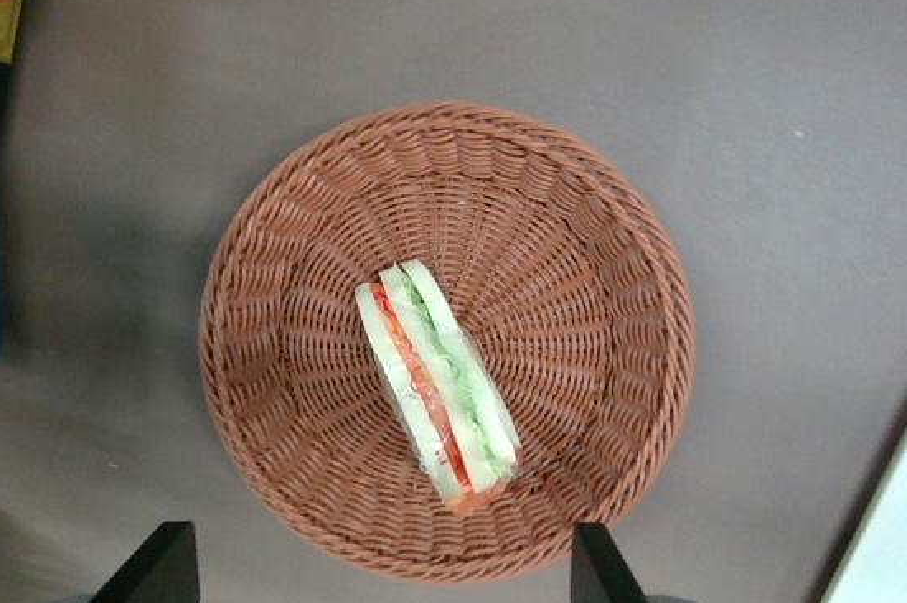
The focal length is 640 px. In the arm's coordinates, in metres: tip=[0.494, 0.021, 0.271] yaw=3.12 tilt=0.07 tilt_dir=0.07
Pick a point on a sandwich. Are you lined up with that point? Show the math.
Sandwich: pixel (442, 389)
Going straight down, the gripper lands at: (437, 365)
Offset right in the picture ≈ 0.004 m
Offset up in the picture ≈ -0.011 m
Picture right, in the arm's axes = (cos(yaw), sin(yaw)) = (cos(3.12), sin(3.12)) = (-1.000, 0.022)
Picture up, in the arm's axes = (-sin(yaw), cos(yaw)) = (-0.022, -1.000)
Move = offset right × picture right + offset up × picture up = 0.004 × (-1.000, 0.022) + (-0.011) × (-0.022, -1.000) = (-0.004, 0.011) m
New position = tip + move = (0.494, 0.021) + (-0.004, 0.011) = (0.490, 0.032) m
Distance to move = √((-0.004)² + 0.011²) = 0.012 m
Lined up (within 0.02 m)? 0.012 < 0.02, so yes
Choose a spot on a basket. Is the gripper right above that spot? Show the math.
Basket: pixel (597, 219)
Going straight down, the gripper lands at: (437, 365)
Offset right in the picture ≈ 0.091 m
Offset up in the picture ≈ 0.077 m
Picture right, in the arm's axes = (cos(yaw), sin(yaw)) = (cos(3.12), sin(3.12)) = (-1.000, 0.022)
Picture up, in the arm's axes = (-sin(yaw), cos(yaw)) = (-0.022, -1.000)
Move = offset right × picture right + offset up × picture up = 0.091 × (-1.000, 0.022) + 0.077 × (-0.022, -1.000) = (-0.093, -0.075) m
New position = tip + move = (0.494, 0.021) + (-0.093, -0.075) = (0.401, -0.054) m
Distance to move = √((-0.093)² + (-0.075)²) = 0.119 m
Lined up (within 0.02 m)? 0.119 ≥ 0.02, so no
